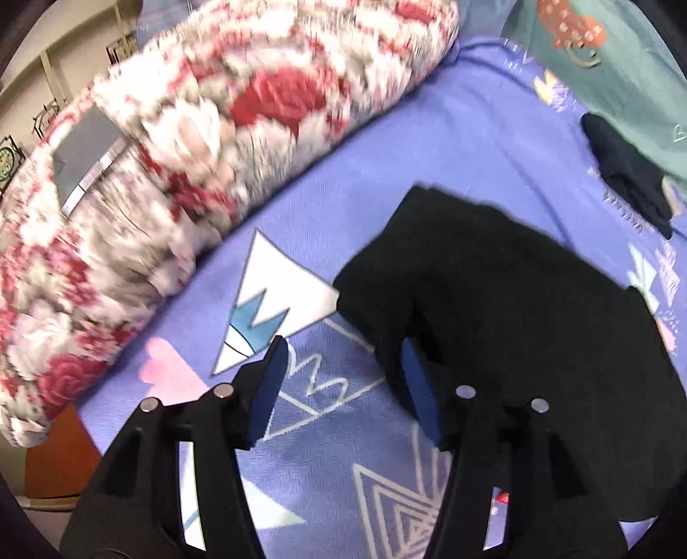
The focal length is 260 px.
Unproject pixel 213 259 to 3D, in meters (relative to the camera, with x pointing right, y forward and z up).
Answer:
(-0.099, 0.185, 0.010)

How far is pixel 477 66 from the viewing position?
32.8cm

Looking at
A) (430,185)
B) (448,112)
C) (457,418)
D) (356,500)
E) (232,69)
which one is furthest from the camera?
(448,112)

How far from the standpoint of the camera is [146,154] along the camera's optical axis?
4.71 inches

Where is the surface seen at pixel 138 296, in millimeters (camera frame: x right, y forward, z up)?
(-132, 132, -15)

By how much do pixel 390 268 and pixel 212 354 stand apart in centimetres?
13.2

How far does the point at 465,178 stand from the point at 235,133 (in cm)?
21.6

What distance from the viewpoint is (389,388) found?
0.152 m

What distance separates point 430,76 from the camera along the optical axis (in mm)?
343

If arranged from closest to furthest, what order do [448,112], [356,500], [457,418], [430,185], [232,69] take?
[457,418], [356,500], [232,69], [430,185], [448,112]

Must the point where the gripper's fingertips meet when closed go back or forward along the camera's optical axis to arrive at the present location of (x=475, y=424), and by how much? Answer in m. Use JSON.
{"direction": "back", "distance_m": 0.072}

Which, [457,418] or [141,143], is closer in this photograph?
[457,418]

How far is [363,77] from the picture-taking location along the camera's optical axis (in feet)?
0.678

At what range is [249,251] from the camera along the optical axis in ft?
0.637

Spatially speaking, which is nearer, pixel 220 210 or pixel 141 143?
pixel 141 143

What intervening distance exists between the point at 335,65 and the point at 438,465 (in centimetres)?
32.0

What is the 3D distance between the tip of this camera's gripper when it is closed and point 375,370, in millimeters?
45

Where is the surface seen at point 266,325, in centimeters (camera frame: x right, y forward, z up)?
(-5.4, 17.8, -3.6)

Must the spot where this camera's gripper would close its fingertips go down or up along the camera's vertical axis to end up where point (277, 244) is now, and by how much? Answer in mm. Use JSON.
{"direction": "up", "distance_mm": 58}

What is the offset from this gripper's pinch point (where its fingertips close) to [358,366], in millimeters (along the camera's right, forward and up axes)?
(10, 31, -24)

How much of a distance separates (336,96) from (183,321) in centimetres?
22.4

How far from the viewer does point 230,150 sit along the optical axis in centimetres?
15.5

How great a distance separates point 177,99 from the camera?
0.412 ft

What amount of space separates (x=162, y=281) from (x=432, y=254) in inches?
6.83

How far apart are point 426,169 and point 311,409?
23.5cm

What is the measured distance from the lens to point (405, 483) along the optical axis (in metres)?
0.116

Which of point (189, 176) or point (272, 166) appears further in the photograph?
point (272, 166)
